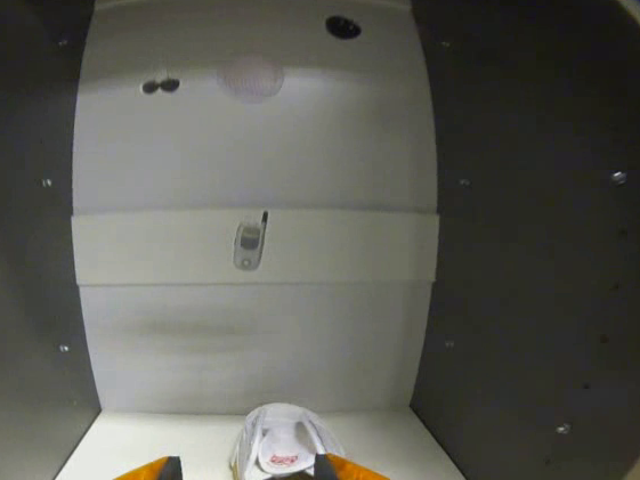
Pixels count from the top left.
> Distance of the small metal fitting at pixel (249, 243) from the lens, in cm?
32.2 cm
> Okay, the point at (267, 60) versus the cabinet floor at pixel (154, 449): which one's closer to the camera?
The cabinet floor at pixel (154, 449)
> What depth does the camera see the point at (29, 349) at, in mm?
200 mm
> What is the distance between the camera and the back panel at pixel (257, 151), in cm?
31.9 cm
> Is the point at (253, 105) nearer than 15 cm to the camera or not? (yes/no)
No
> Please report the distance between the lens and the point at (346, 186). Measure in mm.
335 mm
